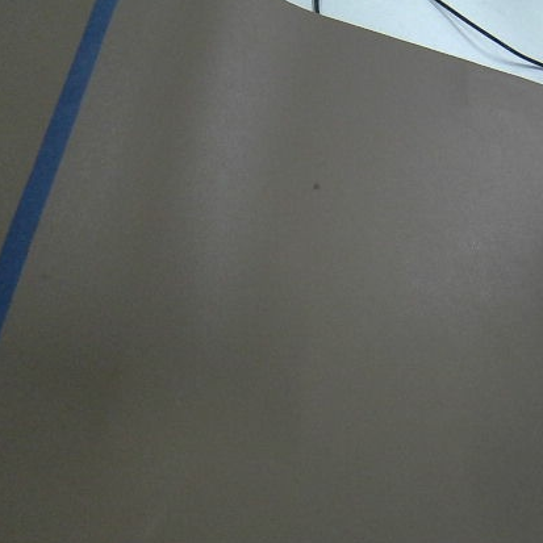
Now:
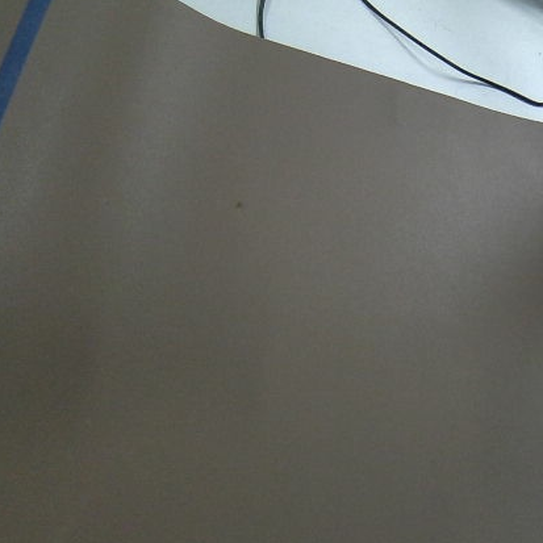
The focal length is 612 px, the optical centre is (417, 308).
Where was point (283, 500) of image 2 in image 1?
[371, 487]
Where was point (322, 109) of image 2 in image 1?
[394, 89]
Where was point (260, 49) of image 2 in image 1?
[328, 27]
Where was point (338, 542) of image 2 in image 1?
[428, 530]
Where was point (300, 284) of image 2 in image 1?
[379, 267]
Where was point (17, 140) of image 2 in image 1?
[96, 120]
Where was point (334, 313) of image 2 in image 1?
[414, 297]
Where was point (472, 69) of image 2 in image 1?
[527, 51]
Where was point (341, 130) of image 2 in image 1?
[413, 111]
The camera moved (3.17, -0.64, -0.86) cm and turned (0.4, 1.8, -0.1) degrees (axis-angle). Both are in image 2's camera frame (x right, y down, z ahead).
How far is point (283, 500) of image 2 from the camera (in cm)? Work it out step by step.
Same point in image 1: (371, 487)
Lens distortion: small
Without the rotation = (371, 487) rotated by (-0.4, -1.8, 0.1) degrees = (351, 492)
Parallax in x = 351 - 283 = 68 px
Pixels from centre = 351 - 417 = -66 px
Depth = (focal length * move right - pixels from centre * move ahead) / parallax = (612 * 3.17 - (-66) * (-0.86)) / 68 = (1940.04 - 56.76) / 68 = 1883.28 / 68 = 27.7 cm
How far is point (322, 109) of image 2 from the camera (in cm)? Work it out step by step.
Same point in image 1: (394, 89)
Lens distortion: small
Without the rotation = (394, 89) rotated by (-0.4, -1.8, 0.1) degrees = (375, 93)
Parallax in x = 375 - 322 = 53 px
Pixels from centre = 375 - 417 = -42 px
Depth = (focal length * move right - pixels from centre * move ahead) / parallax = (612 * 3.17 - (-42) * (-0.86)) / 53 = (1940.04 - 36.12) / 53 = 1903.92 / 53 = 35.9 cm
